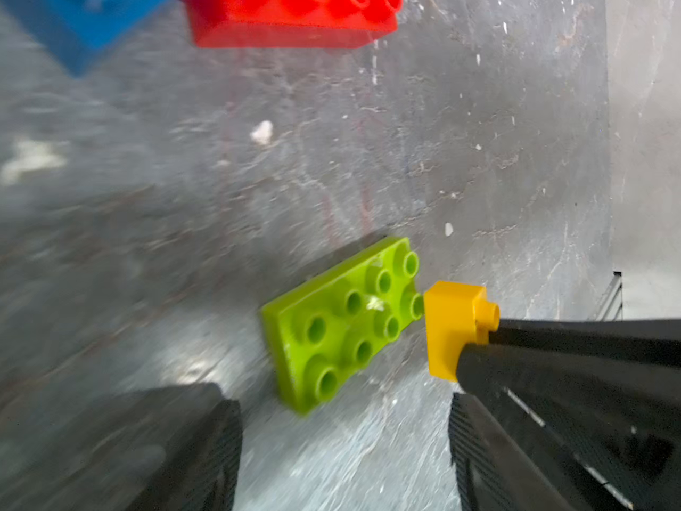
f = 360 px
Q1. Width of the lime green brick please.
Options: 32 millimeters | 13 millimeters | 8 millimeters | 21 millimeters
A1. 32 millimeters

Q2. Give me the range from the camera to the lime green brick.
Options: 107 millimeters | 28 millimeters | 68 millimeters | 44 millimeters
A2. 107 millimeters

